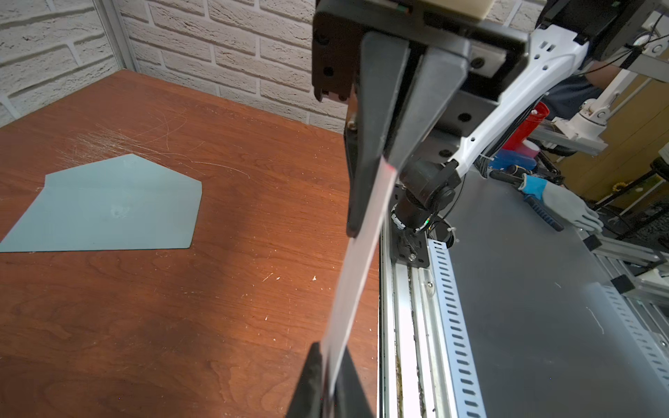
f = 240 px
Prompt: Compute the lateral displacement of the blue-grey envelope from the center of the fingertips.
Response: left 335mm

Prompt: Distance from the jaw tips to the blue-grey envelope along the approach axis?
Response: roughly 273mm

